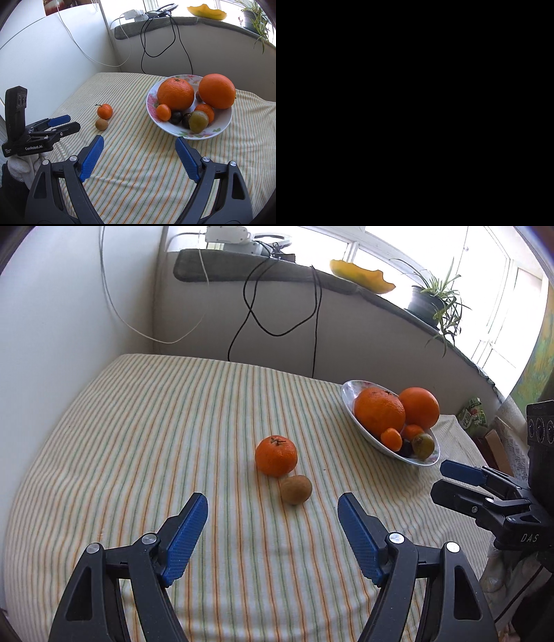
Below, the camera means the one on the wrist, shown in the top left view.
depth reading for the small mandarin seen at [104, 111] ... 22.7 cm
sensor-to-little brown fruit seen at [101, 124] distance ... 21.2 cm
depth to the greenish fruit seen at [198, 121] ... 13.3 cm
